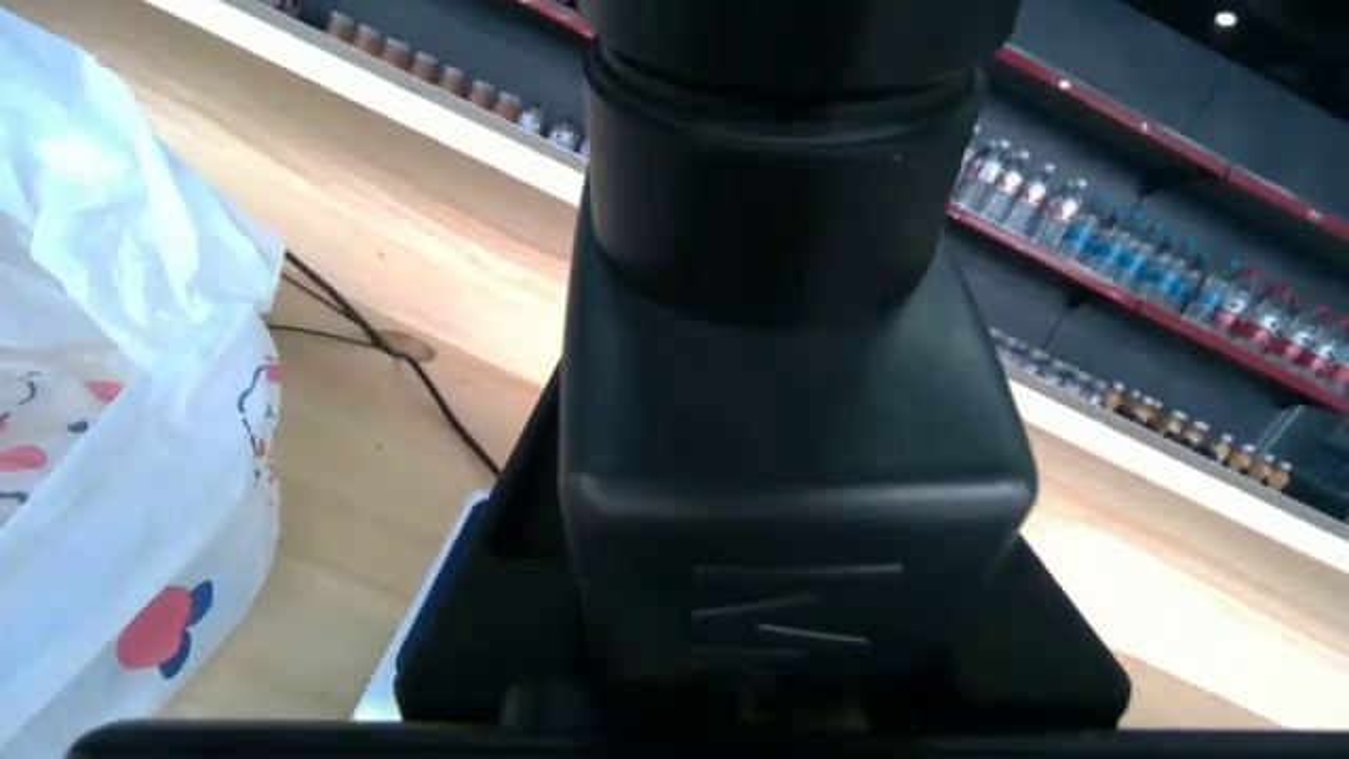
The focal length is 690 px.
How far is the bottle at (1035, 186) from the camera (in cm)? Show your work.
Actual size ≈ 20.4 cm
Opposite edges: (1012, 231), (1049, 162)
Apparent size = √((1049 - 1012)² + (231 - 162)²) = 78 px
Depth = focal length × actual size / apparent size = 690 × 20.4 / 78 = 180.5 cm
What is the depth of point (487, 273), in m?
0.50
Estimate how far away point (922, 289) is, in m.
0.07
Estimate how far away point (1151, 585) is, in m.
0.51
